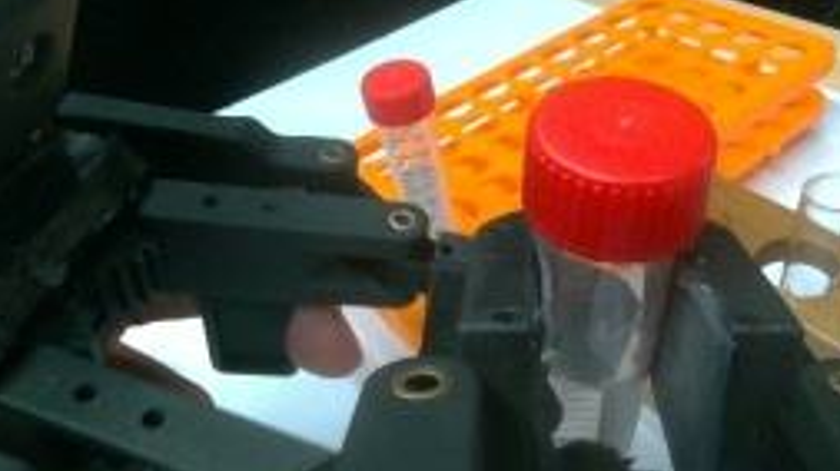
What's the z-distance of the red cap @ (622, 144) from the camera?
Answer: roughly 68 mm
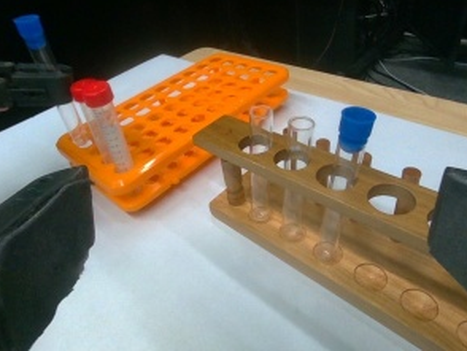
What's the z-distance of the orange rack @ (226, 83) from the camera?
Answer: roughly 396 mm
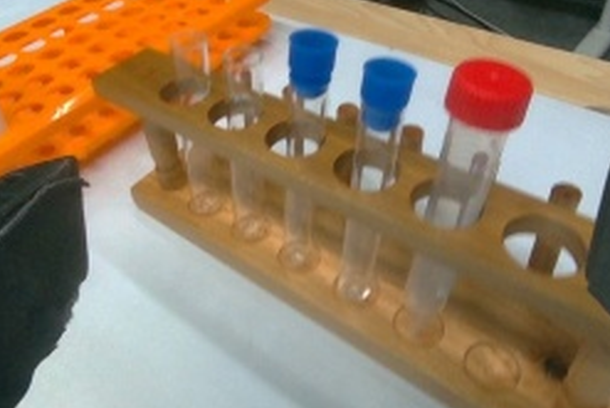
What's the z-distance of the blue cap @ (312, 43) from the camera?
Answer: roughly 173 mm
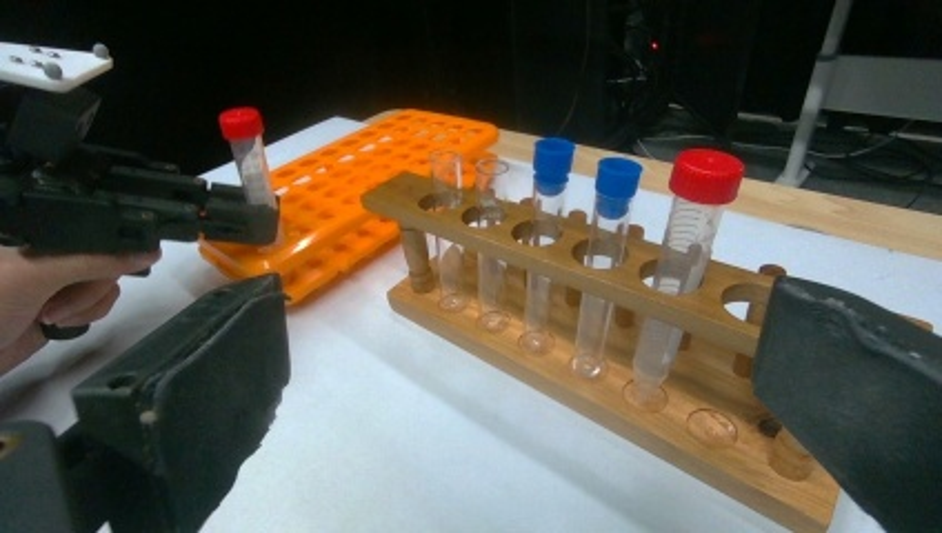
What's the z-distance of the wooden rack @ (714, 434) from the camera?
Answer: roughly 203 mm
